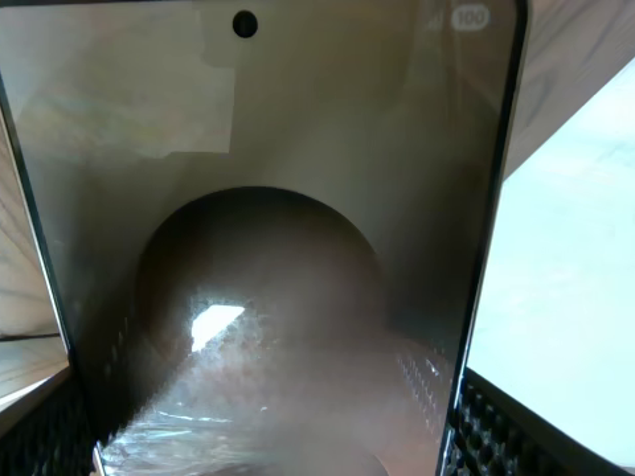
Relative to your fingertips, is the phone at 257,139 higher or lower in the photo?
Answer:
Higher.
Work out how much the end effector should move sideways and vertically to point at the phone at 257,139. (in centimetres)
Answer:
Left by 0.3 centimetres, then up by 5.6 centimetres.
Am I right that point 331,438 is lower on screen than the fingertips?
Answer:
Yes.
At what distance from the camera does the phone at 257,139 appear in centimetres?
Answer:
6.9 centimetres.
